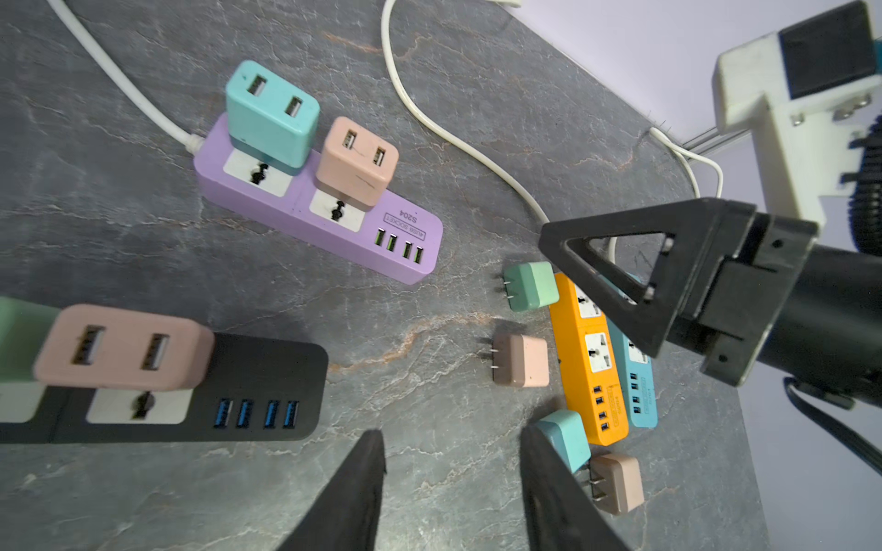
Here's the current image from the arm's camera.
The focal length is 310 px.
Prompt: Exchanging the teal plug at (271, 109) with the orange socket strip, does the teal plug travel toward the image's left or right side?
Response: right

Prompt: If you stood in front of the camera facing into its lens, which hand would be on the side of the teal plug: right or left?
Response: right

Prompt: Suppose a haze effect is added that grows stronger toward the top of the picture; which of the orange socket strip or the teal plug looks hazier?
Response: the teal plug

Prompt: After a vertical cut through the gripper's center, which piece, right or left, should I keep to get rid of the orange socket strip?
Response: left

